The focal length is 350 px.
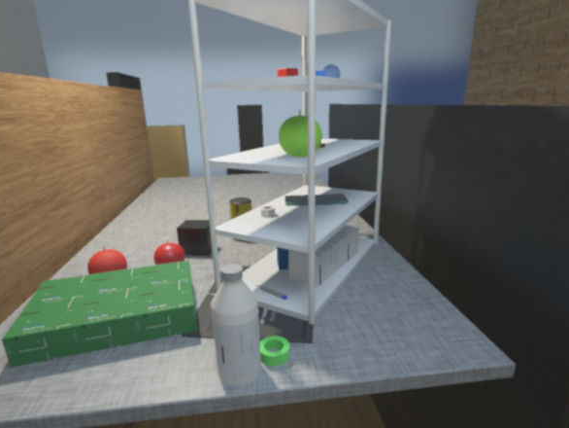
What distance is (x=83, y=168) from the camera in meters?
1.151

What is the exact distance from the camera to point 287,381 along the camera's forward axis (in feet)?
1.717

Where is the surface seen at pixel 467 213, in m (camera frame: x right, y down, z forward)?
(0.420, 0.000, 0.810)

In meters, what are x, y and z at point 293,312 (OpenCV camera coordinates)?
(0.017, 0.190, 0.676)

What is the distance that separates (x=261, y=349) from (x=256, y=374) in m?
0.042

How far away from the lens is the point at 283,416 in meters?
1.477

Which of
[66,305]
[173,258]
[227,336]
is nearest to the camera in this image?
[227,336]

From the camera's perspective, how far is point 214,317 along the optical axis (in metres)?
0.499

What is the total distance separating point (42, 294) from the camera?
677 millimetres

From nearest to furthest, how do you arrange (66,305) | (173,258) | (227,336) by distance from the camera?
(227,336)
(66,305)
(173,258)

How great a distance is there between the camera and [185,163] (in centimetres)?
242.8

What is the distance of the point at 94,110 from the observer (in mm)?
1266

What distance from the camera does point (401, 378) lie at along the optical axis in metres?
0.529

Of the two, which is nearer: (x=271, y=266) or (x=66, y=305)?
(x=66, y=305)

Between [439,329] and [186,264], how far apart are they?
1.741 ft

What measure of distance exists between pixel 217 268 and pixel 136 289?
0.524ft

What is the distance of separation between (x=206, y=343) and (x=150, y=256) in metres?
0.447

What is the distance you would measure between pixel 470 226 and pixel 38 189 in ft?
3.445

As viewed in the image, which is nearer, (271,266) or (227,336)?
(227,336)

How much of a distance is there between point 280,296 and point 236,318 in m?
0.240

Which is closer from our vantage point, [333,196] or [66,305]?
[66,305]

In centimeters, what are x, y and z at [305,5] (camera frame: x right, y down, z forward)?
(3.8, -37.7, 64.4)

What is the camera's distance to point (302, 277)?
0.778 metres
